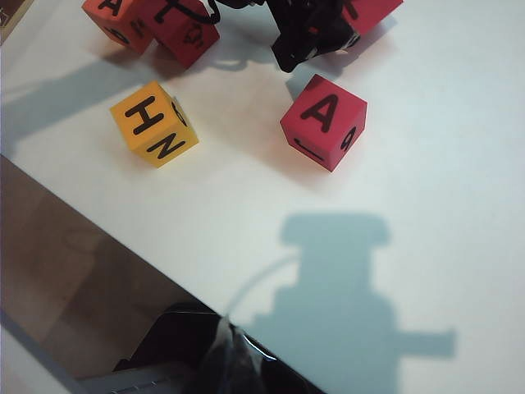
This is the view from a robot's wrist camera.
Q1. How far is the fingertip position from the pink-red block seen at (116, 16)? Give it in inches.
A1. It's 14.6 inches.

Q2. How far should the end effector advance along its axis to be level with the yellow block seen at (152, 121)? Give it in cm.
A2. About 25.1 centimeters, forward only.

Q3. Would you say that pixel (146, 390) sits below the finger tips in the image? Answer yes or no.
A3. Yes.

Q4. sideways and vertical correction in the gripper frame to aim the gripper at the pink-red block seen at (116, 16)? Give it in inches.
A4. You'd move 5.7 inches to the left and 1.6 inches up.

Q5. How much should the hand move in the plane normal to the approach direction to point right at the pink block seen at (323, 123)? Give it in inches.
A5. To line the gripper up with the pink block seen at (323, 123) in its own frame, it should move 1.9 inches to the right and 0.9 inches down.

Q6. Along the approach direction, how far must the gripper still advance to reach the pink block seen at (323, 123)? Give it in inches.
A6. That'd be 8.7 inches.

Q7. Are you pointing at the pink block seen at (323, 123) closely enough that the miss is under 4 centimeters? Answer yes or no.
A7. No

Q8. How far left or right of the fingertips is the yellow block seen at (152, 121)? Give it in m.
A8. That's 0.098 meters to the left.

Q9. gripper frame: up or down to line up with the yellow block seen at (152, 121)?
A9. For pointing at the yellow block seen at (152, 121), the required vertical shift in the gripper frame is down.

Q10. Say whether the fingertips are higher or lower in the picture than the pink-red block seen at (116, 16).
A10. In the picture, the fingertips appear lower than the pink-red block seen at (116, 16).

